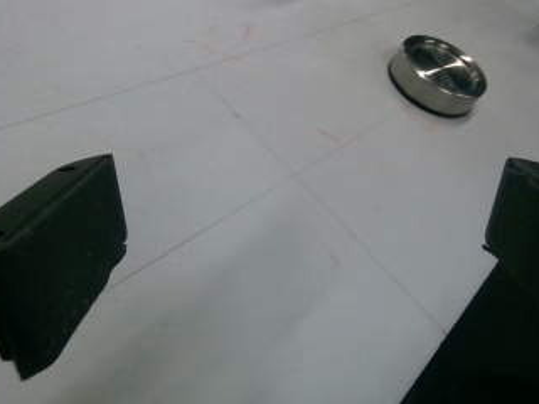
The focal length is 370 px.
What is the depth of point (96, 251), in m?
0.077
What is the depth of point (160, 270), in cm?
14.6
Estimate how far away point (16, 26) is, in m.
0.198
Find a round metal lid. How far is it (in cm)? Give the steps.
Pixel: (438, 74)
Opposite edges: (398, 49), (474, 103)
Size in pixels = sqrt((474 - 398)^2 + (103 - 49)^2) = 93 px
Physical size ≈ 6.6 cm
Depth = focal length * physical size / size in pixels = 370 * 6.6 / 93 = 26.3 cm
